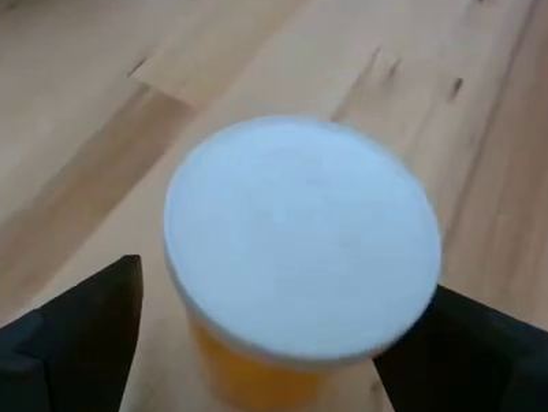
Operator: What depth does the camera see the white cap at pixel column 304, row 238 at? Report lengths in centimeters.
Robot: around 7.3 centimeters
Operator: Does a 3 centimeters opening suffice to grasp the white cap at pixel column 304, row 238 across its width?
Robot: no
